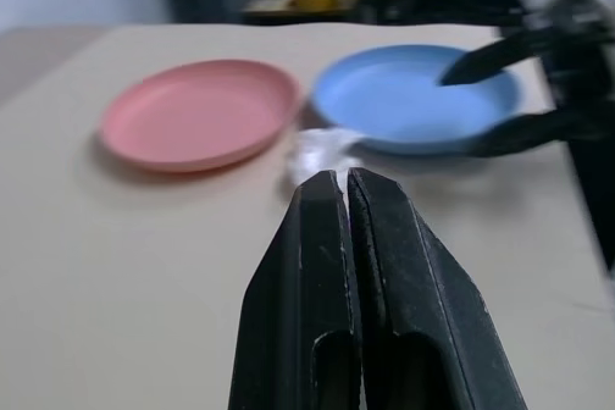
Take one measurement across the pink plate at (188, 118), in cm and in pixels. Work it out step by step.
Real span ≈ 18.5 cm
Opposite edges: (100, 135), (299, 98)
Span in pixels = √((299 − 100)² + (135 − 98)²) = 202 px
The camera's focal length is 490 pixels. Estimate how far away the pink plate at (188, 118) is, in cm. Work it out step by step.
Depth = focal length × real span / span in pixels = 490 × 18.5 / 202 = 44.9 cm
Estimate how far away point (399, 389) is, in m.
0.061
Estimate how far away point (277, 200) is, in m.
0.368
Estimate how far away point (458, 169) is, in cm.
37.8
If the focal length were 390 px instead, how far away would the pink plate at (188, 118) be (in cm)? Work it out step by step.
Depth = focal length × real span / span in pixels = 390 × 18.5 / 202 = 35.7 cm
